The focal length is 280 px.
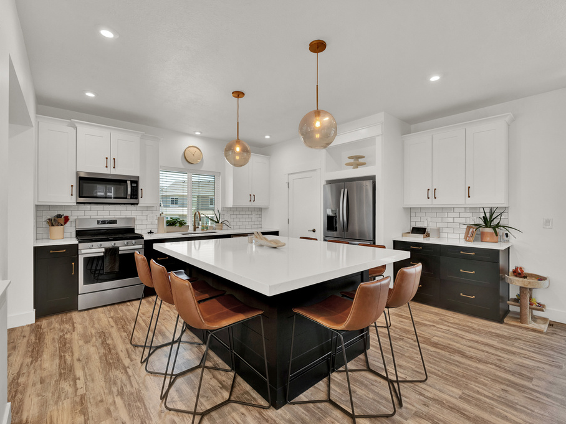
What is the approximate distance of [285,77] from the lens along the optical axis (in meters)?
3.04

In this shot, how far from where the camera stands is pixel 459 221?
4.09 m

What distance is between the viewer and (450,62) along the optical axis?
273 centimetres

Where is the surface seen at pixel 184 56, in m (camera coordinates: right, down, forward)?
(-0.92, -1.45, 2.62)

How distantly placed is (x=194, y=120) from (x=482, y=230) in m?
4.41

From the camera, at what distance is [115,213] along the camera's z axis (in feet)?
14.5

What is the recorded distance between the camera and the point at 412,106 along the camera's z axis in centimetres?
386

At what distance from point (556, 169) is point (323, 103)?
2.87m

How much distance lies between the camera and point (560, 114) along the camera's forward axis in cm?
332

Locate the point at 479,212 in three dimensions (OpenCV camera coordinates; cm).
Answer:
(272, 0, 393)

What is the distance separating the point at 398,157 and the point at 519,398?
3197 mm

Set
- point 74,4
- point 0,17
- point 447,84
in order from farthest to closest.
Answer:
1. point 447,84
2. point 74,4
3. point 0,17

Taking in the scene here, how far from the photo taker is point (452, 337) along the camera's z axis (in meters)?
2.89

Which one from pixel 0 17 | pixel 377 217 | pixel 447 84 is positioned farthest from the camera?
pixel 377 217

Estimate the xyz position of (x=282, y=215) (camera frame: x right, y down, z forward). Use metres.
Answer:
(-0.02, 0.08, 5.83)

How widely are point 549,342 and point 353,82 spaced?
10.9 ft

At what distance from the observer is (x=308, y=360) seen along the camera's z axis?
203 cm

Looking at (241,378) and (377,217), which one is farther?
(377,217)

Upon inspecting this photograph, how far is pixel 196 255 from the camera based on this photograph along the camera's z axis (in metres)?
2.15

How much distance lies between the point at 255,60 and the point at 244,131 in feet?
8.13

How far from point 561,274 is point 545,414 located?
230 cm

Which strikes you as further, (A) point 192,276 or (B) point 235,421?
(A) point 192,276

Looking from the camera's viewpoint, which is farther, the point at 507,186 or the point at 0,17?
the point at 507,186
